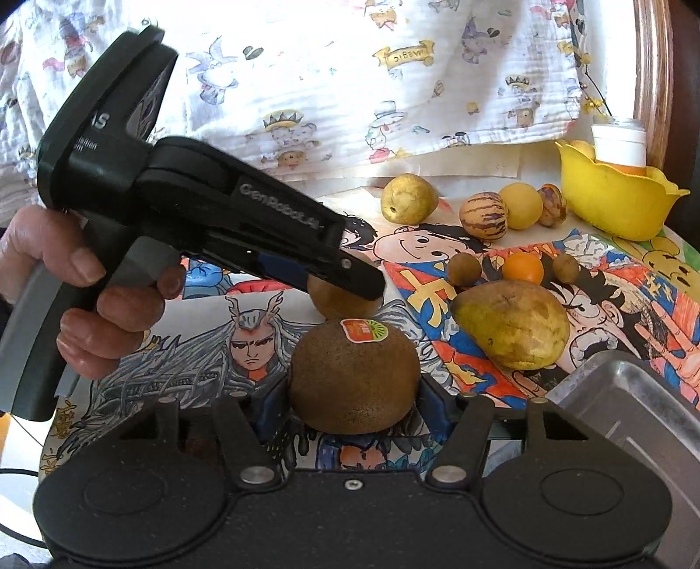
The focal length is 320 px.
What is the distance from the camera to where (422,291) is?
24.3cm

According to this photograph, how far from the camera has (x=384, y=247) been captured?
1.014ft

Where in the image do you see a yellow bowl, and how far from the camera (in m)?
(613, 206), 0.298 m

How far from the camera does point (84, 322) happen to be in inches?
3.90

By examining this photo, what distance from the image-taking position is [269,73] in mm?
232

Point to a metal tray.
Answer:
[635,403]

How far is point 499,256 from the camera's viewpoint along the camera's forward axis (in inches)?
11.56

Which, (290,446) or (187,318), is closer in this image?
(290,446)

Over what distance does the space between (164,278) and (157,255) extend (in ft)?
0.036

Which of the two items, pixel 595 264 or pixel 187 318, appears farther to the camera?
pixel 595 264

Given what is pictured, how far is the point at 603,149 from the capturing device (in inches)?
11.81

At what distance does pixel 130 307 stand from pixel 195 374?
0.257 feet

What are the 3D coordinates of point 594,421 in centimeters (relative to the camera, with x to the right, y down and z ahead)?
(14.1, 7.0, 14.4)

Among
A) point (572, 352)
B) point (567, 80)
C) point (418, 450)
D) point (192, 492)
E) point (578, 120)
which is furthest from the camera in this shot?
point (578, 120)

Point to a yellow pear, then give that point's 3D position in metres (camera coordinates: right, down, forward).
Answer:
(409, 199), at (0.056, -0.102, 0.314)

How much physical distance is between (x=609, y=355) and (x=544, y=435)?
0.543 feet

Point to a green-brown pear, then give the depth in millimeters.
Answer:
(512, 324), 162 millimeters

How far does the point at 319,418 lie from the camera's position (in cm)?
12.0

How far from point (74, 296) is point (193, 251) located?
6.4cm

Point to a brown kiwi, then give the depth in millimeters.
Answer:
(355,377), 118 millimeters

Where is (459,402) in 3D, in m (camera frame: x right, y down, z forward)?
(0.034, 0.032, 0.098)

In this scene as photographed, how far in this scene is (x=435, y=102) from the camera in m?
0.321

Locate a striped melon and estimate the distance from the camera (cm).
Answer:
(484,216), 29.2 cm
